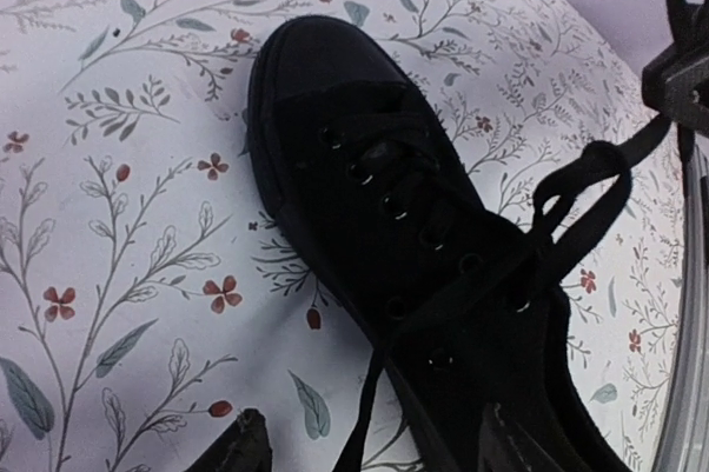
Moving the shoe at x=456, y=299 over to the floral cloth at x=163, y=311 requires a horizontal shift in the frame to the left.
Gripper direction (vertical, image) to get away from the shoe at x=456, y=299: down.
